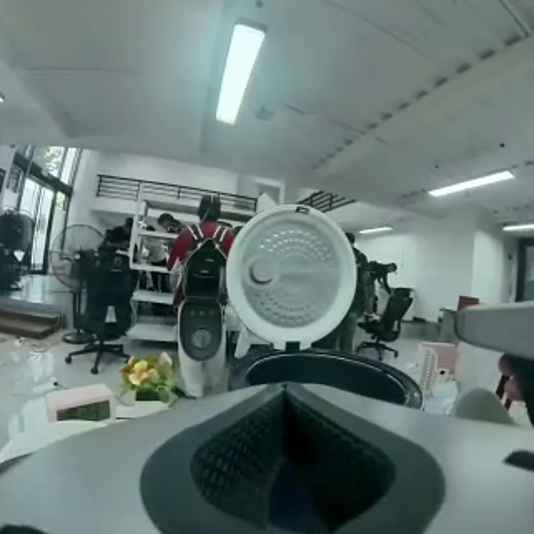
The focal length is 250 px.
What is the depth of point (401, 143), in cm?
289.1
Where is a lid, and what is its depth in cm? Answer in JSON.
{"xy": [291, 263], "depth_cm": 48.5}
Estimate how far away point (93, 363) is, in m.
2.090
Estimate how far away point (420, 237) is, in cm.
532.8
